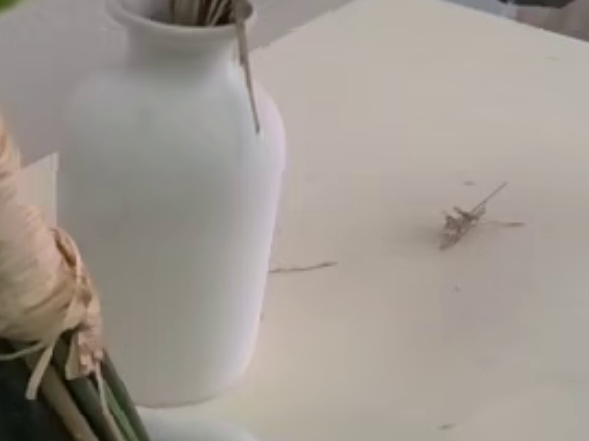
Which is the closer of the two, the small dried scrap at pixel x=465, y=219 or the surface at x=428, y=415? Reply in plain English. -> The small dried scrap at pixel x=465, y=219 and the surface at x=428, y=415 differ in depth, and the closer of them is the surface at x=428, y=415.
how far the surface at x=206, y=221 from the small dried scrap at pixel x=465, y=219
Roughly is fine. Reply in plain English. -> In the real scene, the surface at x=206, y=221 and the small dried scrap at pixel x=465, y=219 are separated by 21 centimetres, point to point.
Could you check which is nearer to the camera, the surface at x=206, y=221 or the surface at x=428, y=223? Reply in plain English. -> Checking the surface at x=206, y=221 against the surface at x=428, y=223, the one with less depth is the surface at x=206, y=221.
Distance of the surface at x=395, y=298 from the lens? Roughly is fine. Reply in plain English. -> The depth of the surface at x=395, y=298 is 38 centimetres.
